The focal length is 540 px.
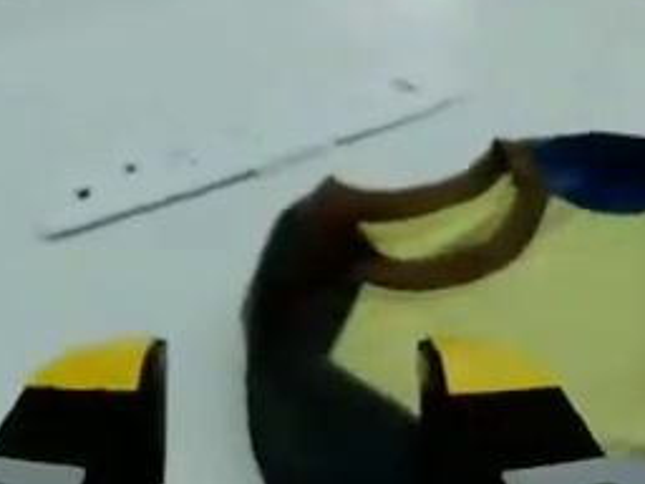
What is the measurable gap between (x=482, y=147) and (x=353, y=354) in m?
0.170

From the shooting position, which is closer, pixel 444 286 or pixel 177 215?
pixel 444 286

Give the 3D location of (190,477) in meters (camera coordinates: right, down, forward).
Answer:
(-0.045, 0.087, 0.176)

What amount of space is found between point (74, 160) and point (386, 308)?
22.0 centimetres

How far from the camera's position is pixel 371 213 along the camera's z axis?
0.252 metres

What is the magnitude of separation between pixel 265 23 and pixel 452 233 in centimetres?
31.8

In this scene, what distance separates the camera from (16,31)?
19.55 inches

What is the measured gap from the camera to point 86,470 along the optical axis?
0.227 feet

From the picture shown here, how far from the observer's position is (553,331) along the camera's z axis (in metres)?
0.210

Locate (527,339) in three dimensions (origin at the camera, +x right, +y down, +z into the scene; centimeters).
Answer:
(8.4, 4.3, 20.8)

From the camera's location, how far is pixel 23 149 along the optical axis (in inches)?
12.78

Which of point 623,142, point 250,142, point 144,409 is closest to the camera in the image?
point 144,409

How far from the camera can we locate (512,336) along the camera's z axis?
0.210 metres

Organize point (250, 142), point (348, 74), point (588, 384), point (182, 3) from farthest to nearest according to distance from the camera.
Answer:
1. point (182, 3)
2. point (348, 74)
3. point (250, 142)
4. point (588, 384)

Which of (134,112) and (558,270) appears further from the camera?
(134,112)

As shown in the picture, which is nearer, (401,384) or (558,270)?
(401,384)

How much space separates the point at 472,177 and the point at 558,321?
101mm

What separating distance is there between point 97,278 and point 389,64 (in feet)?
0.905

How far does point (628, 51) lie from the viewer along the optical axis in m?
0.417

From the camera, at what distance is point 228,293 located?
0.240 metres

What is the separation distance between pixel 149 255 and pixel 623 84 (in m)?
0.371

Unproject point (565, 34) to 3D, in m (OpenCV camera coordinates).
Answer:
(0.236, -0.185, 0.446)

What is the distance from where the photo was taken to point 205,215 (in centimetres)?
27.9
